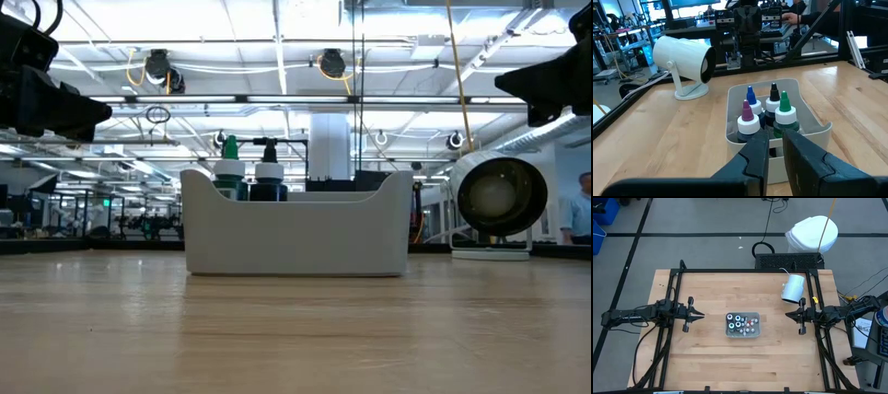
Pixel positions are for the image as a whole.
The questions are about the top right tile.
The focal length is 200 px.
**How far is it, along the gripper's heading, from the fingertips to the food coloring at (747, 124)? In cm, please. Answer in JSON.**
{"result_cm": 12.2}

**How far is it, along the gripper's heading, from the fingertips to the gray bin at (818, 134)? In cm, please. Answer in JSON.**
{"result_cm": 12.3}

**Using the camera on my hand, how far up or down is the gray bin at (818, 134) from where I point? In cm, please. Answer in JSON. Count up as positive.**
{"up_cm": -7.1}

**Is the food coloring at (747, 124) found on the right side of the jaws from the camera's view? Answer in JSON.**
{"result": false}

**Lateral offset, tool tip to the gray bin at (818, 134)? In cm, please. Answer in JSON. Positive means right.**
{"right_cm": 6.8}

